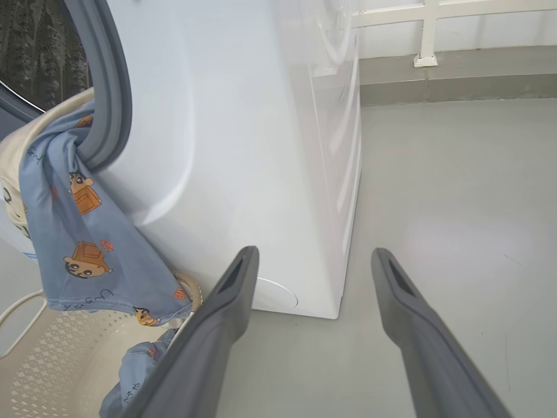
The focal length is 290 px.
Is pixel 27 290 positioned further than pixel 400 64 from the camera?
No

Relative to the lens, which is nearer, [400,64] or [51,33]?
[51,33]

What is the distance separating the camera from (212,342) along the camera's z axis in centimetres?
6.9

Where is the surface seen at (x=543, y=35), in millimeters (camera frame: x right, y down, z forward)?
(872, -577, 832)

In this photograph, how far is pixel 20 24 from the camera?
481 millimetres

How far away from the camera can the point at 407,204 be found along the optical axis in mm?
579

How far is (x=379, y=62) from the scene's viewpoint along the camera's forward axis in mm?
968

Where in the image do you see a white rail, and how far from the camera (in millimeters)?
(428, 34), 824 millimeters

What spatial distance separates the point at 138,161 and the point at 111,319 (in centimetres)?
35.4

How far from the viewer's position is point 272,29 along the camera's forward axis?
6.68 inches

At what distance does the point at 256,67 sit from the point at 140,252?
0.268 meters

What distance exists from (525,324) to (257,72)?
46.9 centimetres

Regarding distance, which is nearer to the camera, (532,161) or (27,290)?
(532,161)

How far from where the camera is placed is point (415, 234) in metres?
0.519

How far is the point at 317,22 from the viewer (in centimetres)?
23.8

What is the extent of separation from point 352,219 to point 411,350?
1.642ft

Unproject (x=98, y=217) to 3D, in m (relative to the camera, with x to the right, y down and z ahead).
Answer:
(-0.197, 0.009, 0.335)

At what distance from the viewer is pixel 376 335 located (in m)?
0.408
